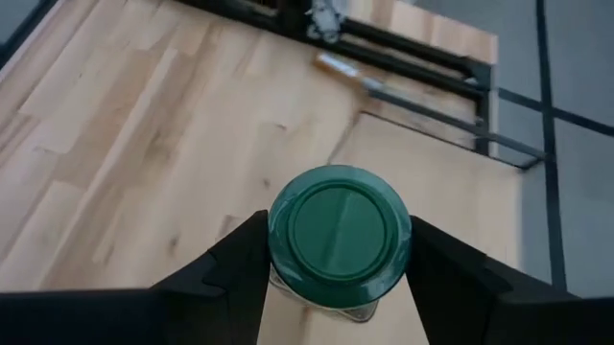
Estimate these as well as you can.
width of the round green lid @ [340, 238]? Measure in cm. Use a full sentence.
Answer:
A gripper closing on the round green lid @ [340, 238] needs an opening of about 4.4cm.
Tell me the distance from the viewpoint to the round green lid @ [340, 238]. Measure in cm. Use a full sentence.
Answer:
The camera is separated from the round green lid @ [340, 238] by 9.3cm.
